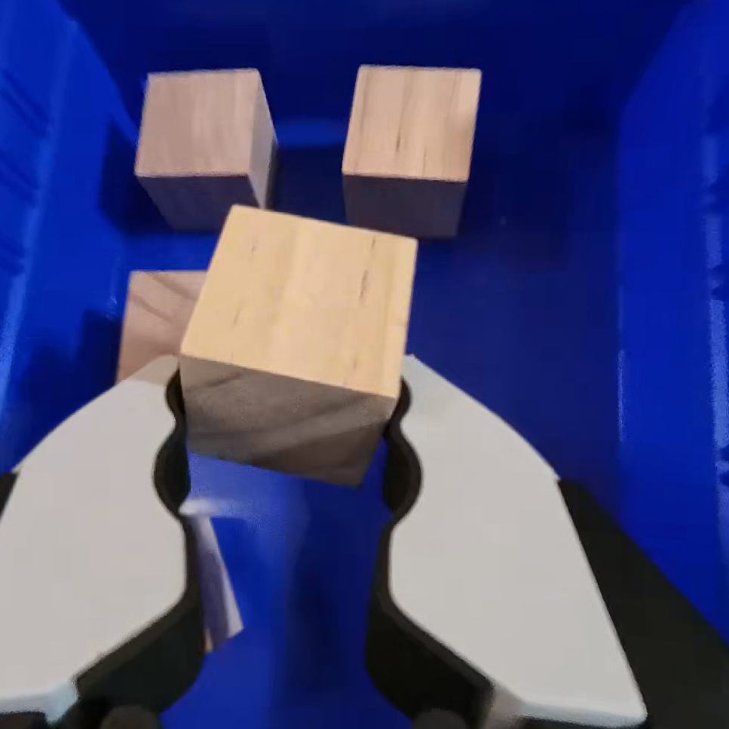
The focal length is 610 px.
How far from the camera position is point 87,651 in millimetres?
62

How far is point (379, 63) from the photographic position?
0.217 metres

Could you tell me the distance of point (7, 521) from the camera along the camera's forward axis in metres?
0.077

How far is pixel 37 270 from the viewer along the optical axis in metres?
0.182

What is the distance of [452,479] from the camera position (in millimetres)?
96

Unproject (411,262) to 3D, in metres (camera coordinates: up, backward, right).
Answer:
(0.019, -0.120, 0.008)

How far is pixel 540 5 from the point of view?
0.197 meters

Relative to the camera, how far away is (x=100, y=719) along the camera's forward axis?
2.39 inches

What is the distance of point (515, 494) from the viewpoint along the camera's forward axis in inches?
3.70

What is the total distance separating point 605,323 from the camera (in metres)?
0.218
